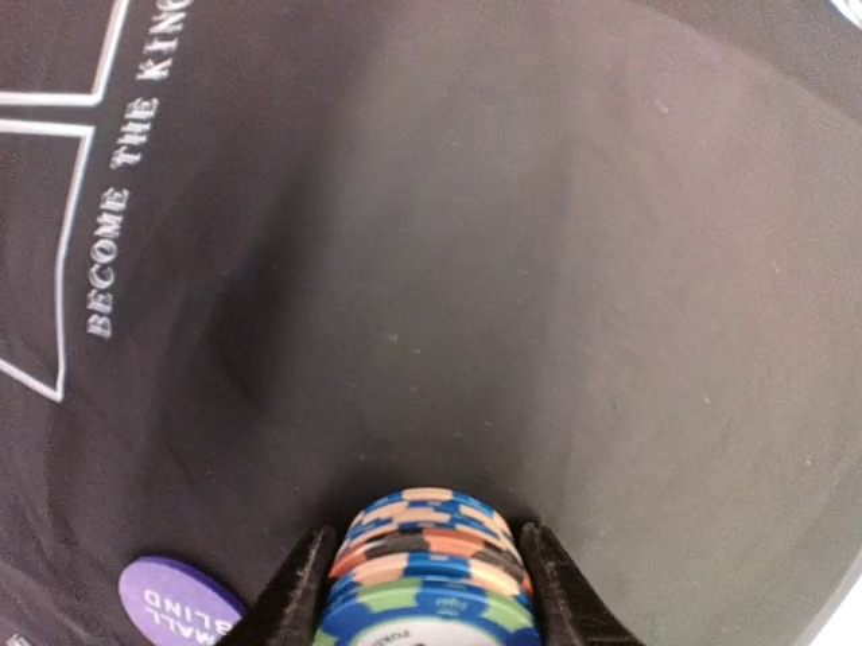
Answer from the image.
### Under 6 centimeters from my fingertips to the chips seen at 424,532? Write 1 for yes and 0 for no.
1

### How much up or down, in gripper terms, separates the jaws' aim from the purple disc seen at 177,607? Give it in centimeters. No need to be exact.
3 down

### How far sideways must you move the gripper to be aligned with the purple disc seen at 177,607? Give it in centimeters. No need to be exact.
7 left

